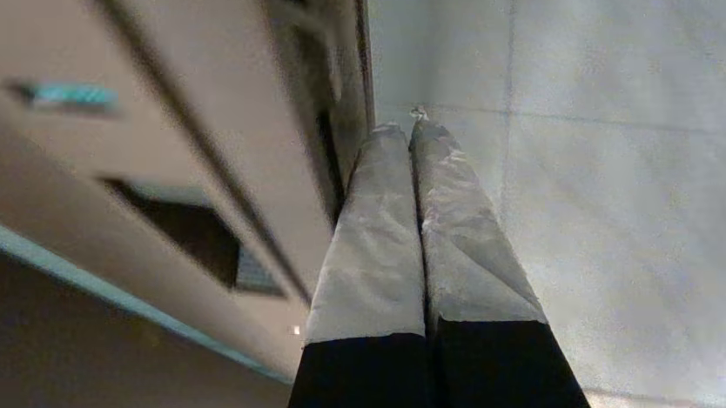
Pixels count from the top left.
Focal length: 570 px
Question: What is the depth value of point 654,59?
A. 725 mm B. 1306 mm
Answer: B

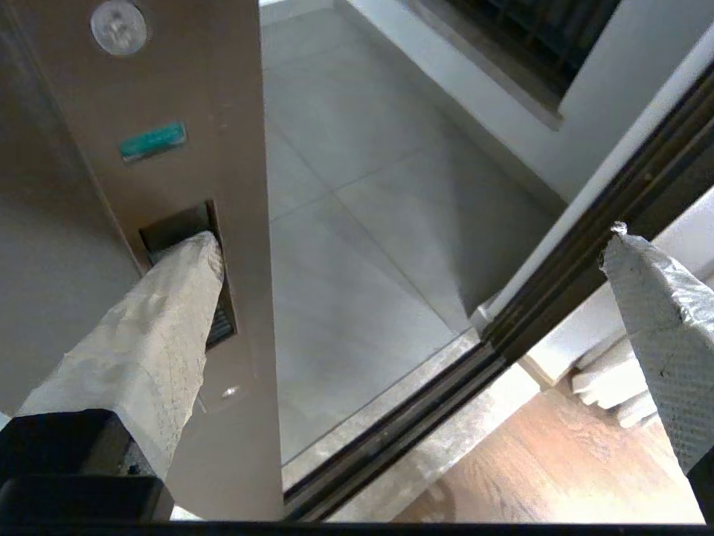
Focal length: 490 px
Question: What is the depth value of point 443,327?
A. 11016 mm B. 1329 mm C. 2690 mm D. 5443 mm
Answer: B

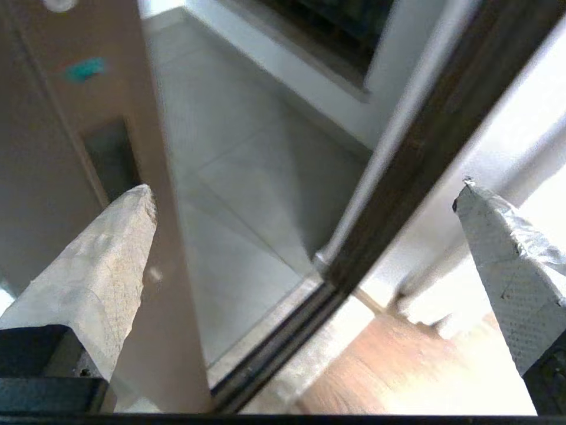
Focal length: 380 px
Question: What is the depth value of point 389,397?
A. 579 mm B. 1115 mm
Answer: B

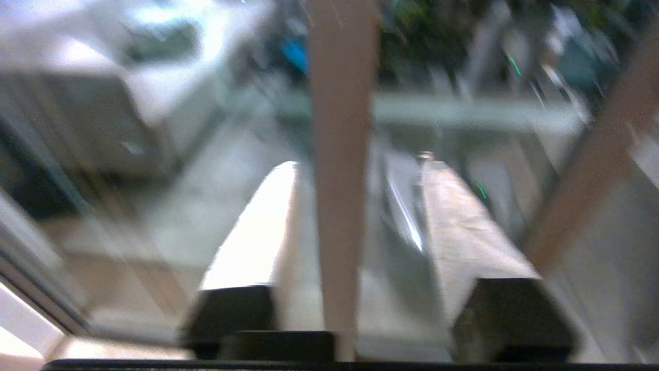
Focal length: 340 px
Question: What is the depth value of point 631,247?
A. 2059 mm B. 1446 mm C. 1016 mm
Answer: B

